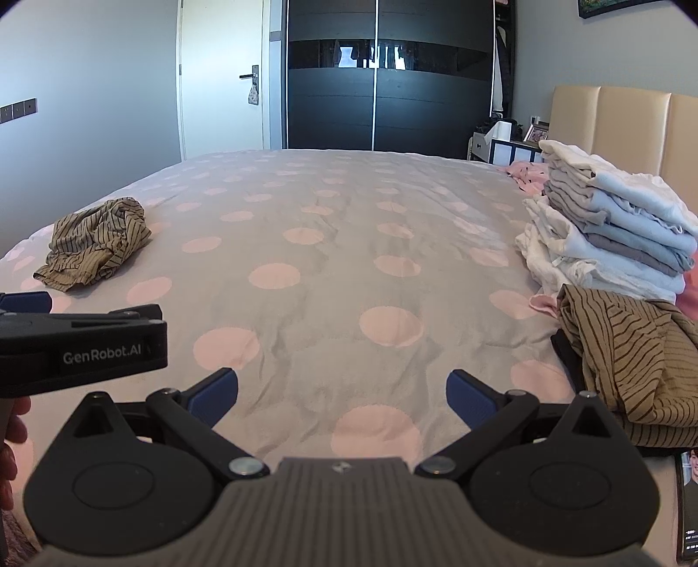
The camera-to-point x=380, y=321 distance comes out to 0.4 m.
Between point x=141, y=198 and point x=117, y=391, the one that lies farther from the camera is point x=141, y=198.
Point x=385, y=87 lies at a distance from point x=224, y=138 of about 1.3 m.
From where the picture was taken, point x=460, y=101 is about 2.0 m away.
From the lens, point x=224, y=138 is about 2.3 m away.
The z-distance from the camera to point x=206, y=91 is 2.1 m.
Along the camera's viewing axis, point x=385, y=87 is 2.0 m out.
